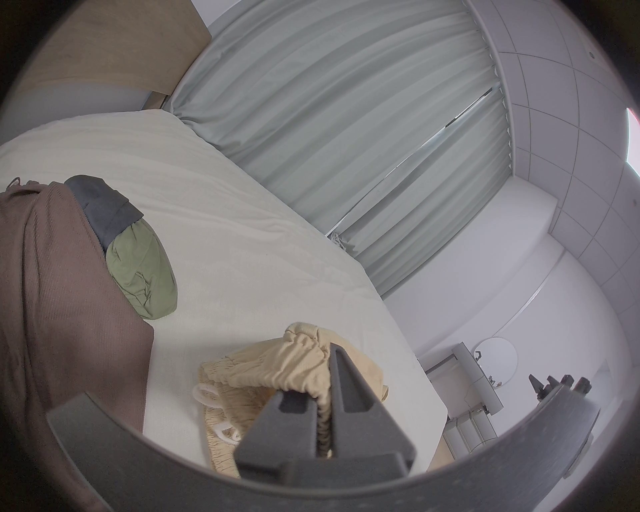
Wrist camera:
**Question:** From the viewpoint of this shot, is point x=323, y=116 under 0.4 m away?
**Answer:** no

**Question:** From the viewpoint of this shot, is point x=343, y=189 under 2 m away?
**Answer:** yes

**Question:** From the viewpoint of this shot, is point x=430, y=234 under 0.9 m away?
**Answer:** no

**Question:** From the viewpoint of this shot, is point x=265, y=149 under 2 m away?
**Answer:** yes

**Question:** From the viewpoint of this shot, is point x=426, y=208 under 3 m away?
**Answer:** yes

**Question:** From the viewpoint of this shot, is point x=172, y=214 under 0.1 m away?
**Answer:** no

